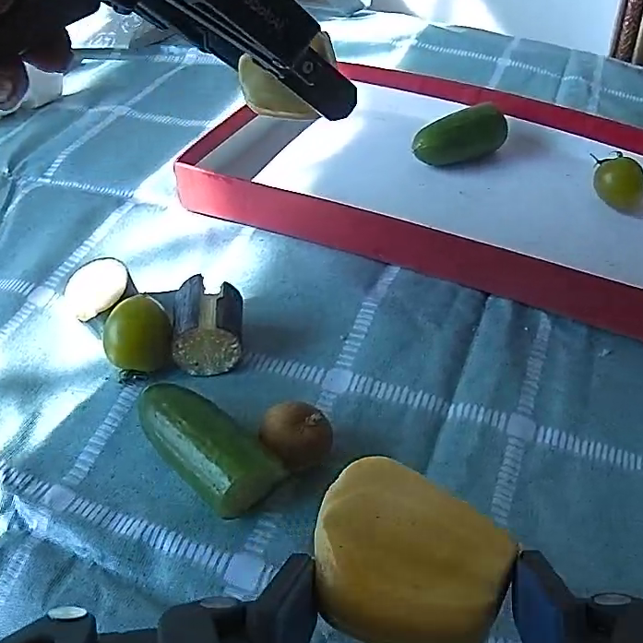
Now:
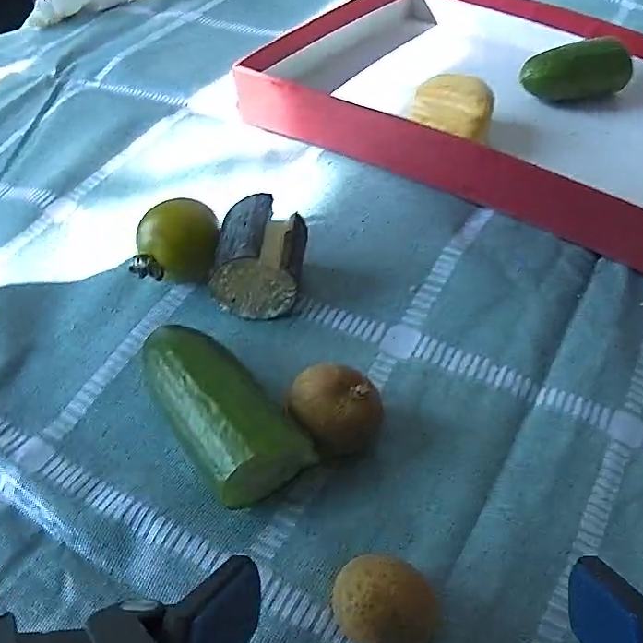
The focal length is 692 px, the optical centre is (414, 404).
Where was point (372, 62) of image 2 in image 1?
[285, 145]
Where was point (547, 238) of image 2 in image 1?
[445, 285]
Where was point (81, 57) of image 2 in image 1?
[29, 154]
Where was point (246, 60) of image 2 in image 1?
[182, 156]
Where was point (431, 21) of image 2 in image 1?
hidden
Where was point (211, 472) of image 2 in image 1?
[210, 491]
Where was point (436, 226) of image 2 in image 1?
[354, 285]
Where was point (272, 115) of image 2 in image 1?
[209, 202]
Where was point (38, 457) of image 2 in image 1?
[62, 499]
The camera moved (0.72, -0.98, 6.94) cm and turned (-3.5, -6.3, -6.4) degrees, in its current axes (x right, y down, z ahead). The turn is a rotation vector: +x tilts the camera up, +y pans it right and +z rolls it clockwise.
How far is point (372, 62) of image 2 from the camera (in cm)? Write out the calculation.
Same point in image 1: (285, 145)
Lens distortion: too large to triangulate
Depth ≈ 37.6 cm
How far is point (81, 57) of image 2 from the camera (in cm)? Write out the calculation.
Same point in image 1: (29, 154)
Lens distortion: too large to triangulate
Depth ≈ 38.7 cm
